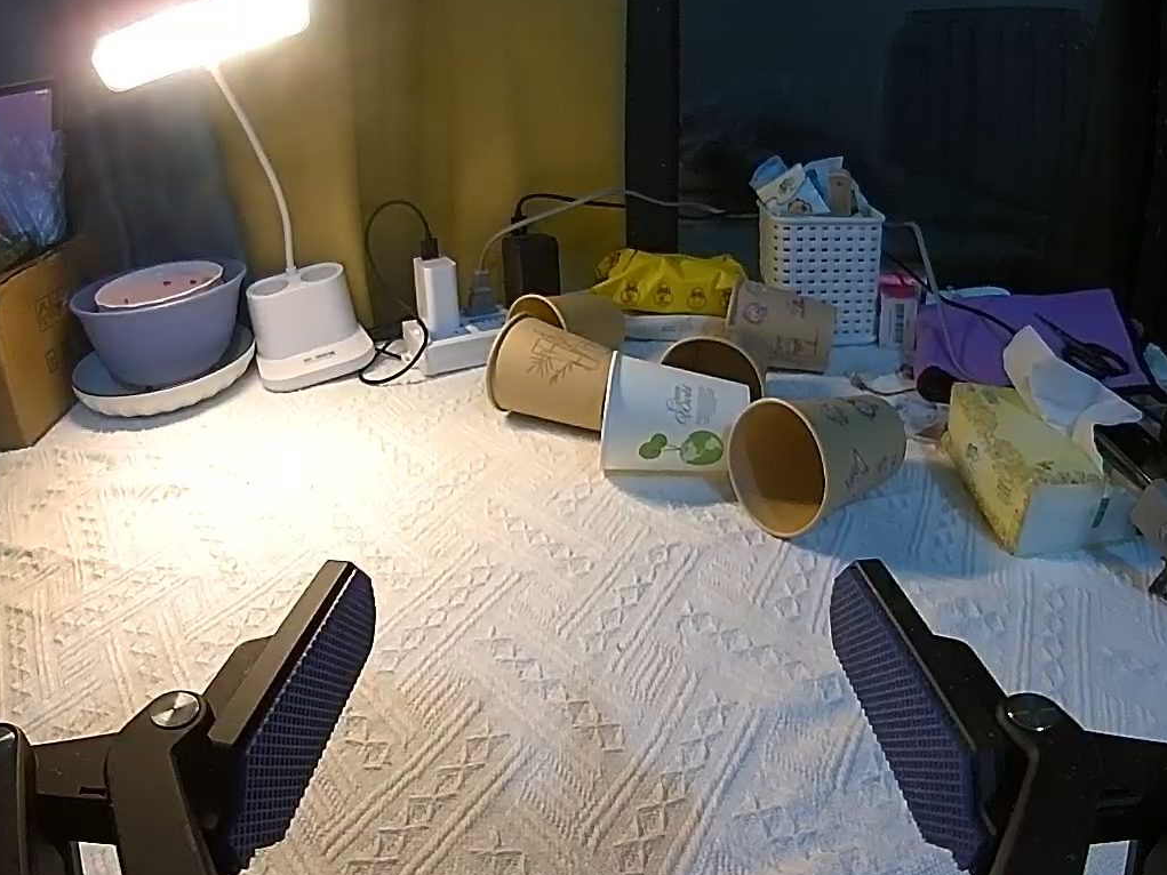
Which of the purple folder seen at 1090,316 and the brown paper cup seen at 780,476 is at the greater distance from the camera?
Looks like the purple folder.
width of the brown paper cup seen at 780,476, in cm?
About 6.1 cm, judging by the image.
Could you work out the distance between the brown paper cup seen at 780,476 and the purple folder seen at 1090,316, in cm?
Around 37.2 cm.
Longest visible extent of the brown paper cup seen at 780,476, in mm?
My estimate is 98 mm.
